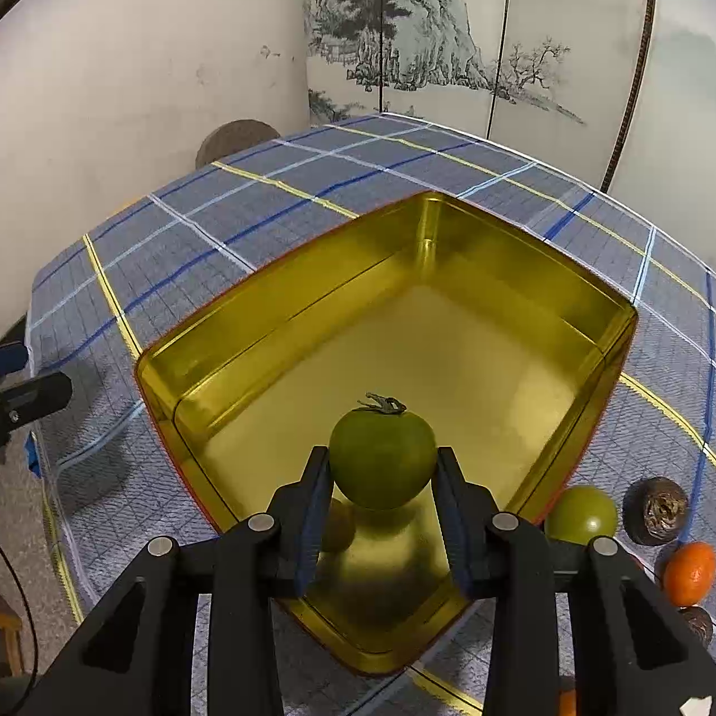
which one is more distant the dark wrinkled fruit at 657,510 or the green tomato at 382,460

The dark wrinkled fruit

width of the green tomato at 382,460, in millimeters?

Roughly 35 mm

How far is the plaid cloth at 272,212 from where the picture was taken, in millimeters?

Roughly 305 mm

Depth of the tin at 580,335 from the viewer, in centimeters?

Roughly 20.9 cm

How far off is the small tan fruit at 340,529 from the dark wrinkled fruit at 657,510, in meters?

Roughly 0.162 m

